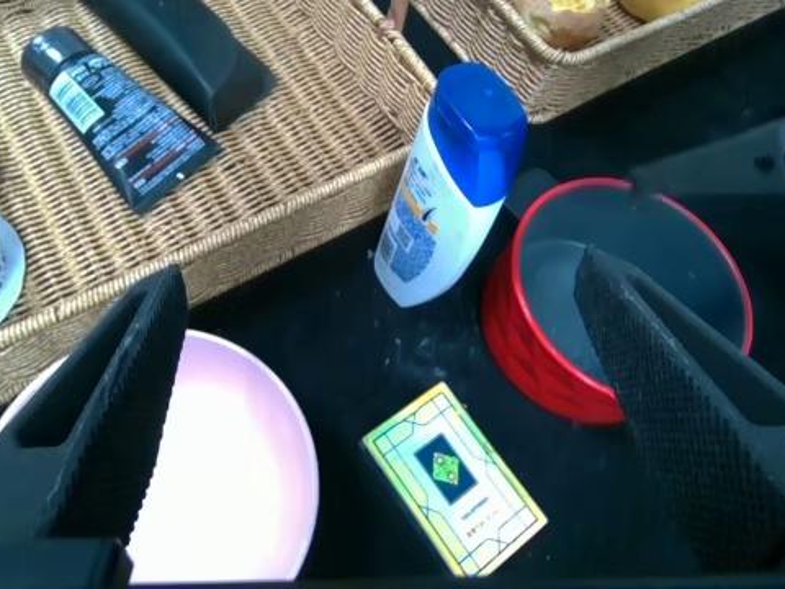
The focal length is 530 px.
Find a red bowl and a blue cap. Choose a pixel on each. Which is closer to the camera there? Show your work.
Red bowl: pixel (583, 213), depth ≈ 35.8 cm
Blue cap: pixel (476, 115), depth ≈ 21.5 cm
Comparison: 21.5 < 35.8
Closer to the camera: blue cap
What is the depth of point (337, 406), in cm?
32.5
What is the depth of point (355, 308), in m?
0.354
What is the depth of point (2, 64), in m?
0.394
